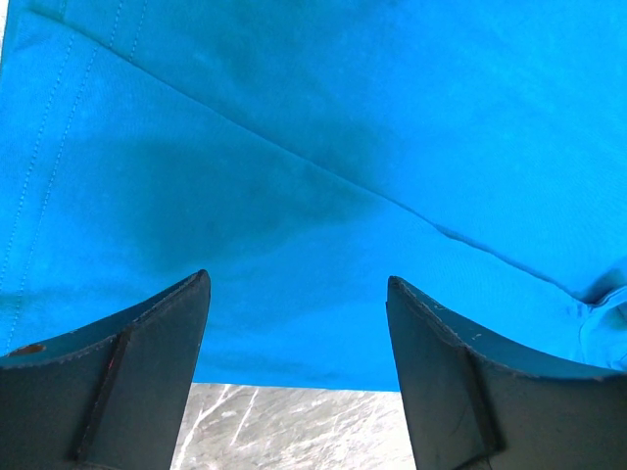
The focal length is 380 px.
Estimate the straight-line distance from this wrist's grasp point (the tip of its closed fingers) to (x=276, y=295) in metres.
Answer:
0.055

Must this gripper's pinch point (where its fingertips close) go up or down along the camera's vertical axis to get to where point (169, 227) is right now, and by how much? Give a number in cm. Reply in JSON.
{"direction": "up", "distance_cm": 2.2}

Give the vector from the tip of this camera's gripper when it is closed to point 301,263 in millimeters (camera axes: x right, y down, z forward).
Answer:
(0, -4, 48)

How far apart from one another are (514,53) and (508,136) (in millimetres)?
43

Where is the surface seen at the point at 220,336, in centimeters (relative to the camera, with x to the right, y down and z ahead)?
(-4.7, 5.1, 19.9)

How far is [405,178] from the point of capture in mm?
197

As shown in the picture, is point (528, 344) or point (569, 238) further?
point (528, 344)

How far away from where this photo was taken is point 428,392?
0.316 ft

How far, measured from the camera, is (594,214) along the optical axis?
27.4cm

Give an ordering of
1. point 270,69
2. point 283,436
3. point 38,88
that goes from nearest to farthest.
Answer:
point 38,88 < point 270,69 < point 283,436

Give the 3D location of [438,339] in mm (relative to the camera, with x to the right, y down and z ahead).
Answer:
(29, 24, 89)

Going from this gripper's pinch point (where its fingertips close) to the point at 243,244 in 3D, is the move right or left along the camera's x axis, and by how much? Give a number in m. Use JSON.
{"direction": "left", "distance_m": 0.026}

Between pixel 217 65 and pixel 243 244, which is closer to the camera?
pixel 217 65

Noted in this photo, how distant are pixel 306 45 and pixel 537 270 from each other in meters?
0.235

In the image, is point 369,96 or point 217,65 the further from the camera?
point 369,96

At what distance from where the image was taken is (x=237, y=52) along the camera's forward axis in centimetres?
14.2

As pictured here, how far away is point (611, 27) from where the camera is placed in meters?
0.201

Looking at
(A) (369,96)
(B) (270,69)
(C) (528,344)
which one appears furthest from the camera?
(C) (528,344)

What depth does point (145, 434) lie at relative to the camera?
0.311 feet

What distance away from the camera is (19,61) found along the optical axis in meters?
0.120

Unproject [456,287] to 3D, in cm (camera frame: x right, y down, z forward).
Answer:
(9.5, 3.3, 25.3)

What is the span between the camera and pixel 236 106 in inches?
5.94

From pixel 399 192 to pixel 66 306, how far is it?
0.537ft

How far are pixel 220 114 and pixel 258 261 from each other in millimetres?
72

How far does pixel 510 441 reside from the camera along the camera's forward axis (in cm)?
6.0

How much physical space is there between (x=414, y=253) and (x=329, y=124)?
96 mm

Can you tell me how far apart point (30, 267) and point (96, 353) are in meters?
0.103
